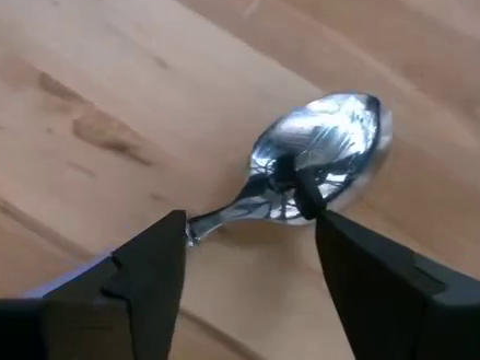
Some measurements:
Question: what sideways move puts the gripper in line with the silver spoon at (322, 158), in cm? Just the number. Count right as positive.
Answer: +1.9

